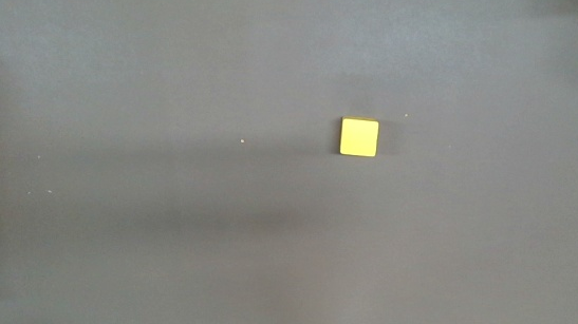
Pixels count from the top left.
I need the width of the small yellow cube. Report lengths in cm.
Answer:
5.0
